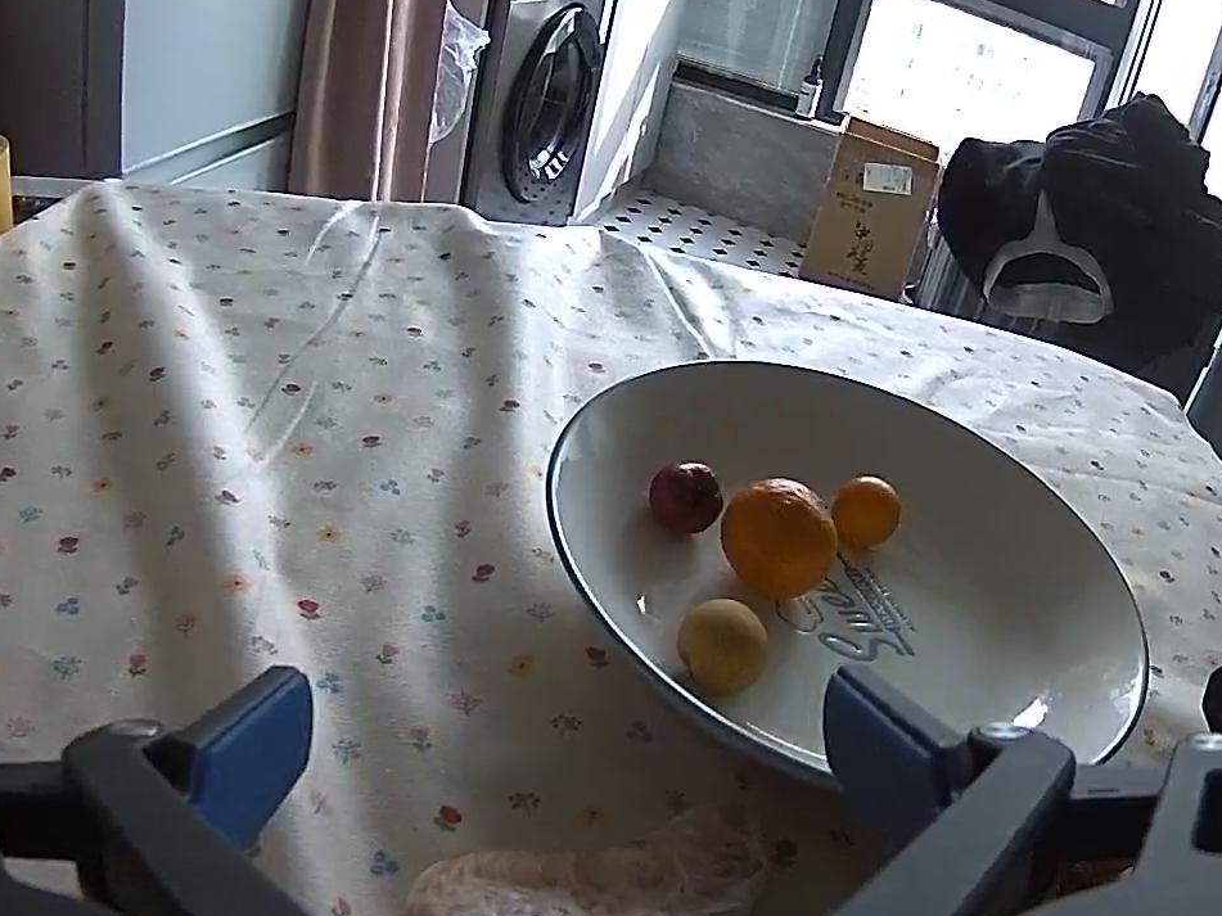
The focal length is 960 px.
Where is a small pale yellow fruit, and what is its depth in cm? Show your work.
Location: (722, 641)
Edges: (685, 664), (762, 625)
Span in pixels = sqrt((762 - 685)**2 + (664 - 625)**2) = 86 px
Physical span ~ 2.4 cm
Depth = focal length * physical span / span in pixels = 960 * 2.4 / 86 = 26.8 cm
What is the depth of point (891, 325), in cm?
53.5
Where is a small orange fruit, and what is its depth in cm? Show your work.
Location: (779, 544)
Edges: (746, 487), (812, 587)
Span in pixels = sqrt((812 - 746)**2 + (587 - 487)**2) = 120 px
Physical span ~ 3.7 cm
Depth = focal length * physical span / span in pixels = 960 * 3.7 / 120 = 29.6 cm
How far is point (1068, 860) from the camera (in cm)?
8.1
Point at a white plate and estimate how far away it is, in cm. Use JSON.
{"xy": [993, 607], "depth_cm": 31.7}
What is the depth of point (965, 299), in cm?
124.7
